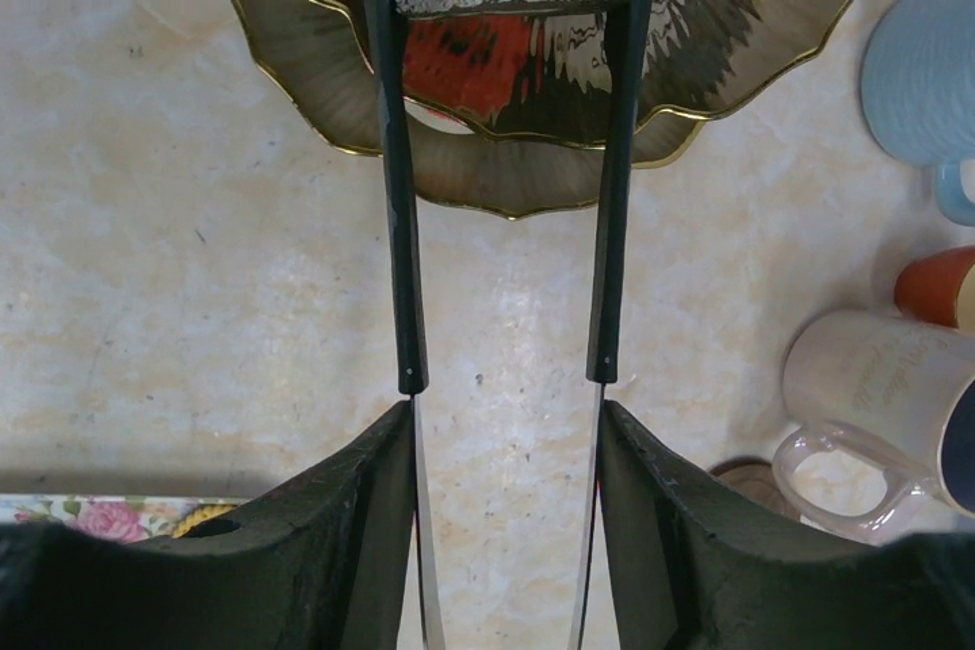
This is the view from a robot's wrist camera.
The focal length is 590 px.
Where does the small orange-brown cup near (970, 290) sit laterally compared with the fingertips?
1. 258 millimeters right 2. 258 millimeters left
1
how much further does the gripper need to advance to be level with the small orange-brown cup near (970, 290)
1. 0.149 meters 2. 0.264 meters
1
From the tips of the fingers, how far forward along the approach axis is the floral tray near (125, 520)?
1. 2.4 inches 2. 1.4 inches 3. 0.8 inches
2
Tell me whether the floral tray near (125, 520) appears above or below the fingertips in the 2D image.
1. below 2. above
1
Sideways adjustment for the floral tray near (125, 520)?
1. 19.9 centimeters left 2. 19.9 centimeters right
1
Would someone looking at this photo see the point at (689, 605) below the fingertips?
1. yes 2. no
1
